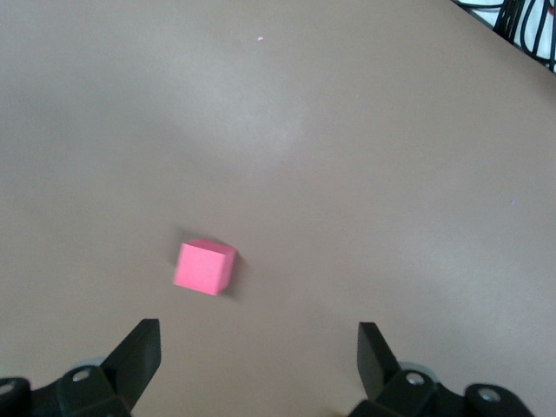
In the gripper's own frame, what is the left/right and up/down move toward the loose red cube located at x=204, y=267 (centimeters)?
Left: 9.4 cm, down: 3.8 cm.
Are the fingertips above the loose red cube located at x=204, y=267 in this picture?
No.
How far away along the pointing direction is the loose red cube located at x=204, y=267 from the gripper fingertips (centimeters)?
29.1 cm.
